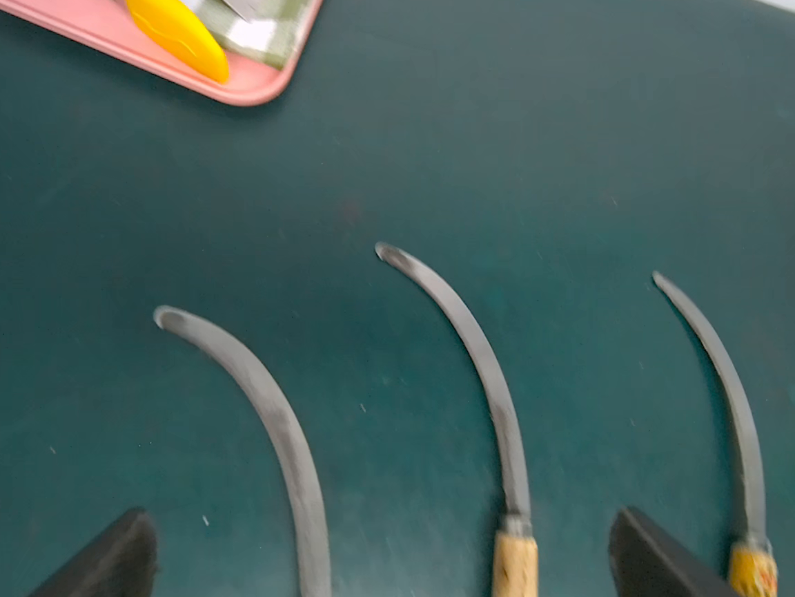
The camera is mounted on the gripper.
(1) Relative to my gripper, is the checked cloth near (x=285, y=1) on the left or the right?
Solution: left
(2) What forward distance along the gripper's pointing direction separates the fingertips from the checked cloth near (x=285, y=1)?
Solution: 286 mm
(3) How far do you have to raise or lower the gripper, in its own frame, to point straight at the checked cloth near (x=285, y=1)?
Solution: 105 mm up
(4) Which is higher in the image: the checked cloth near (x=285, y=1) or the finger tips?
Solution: the checked cloth near (x=285, y=1)
